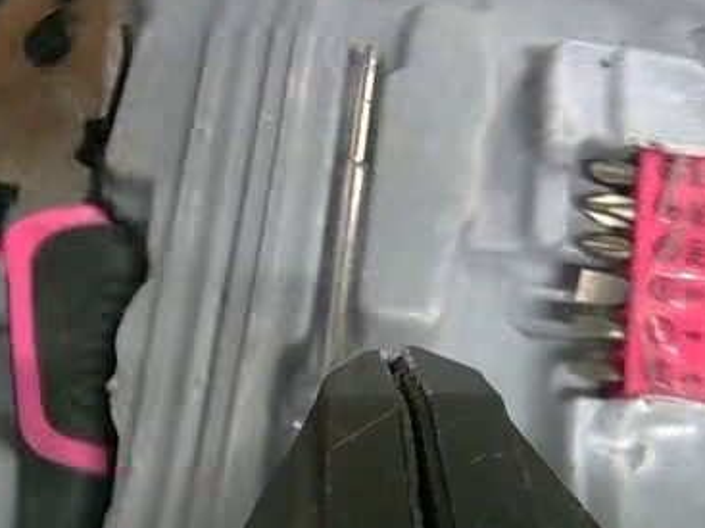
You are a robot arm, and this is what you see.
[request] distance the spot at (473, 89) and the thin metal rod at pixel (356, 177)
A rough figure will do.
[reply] 0.03m
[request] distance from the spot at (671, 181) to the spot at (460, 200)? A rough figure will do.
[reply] 0.04m
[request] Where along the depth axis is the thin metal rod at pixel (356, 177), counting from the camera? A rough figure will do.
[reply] 0.14m
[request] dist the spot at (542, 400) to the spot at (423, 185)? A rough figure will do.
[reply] 0.04m
